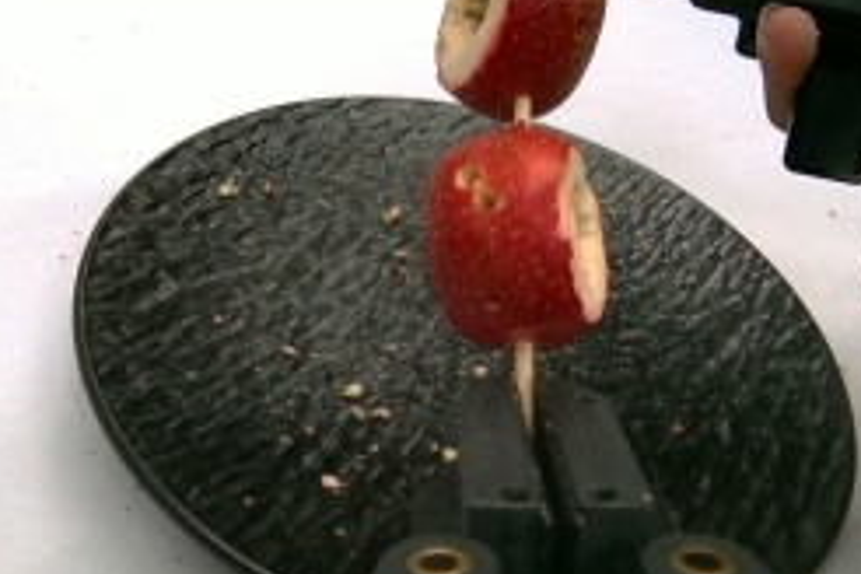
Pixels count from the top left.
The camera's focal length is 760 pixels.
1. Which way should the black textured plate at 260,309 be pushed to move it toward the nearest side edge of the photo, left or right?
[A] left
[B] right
[A]
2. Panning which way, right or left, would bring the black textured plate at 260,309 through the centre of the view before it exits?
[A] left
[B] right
[A]
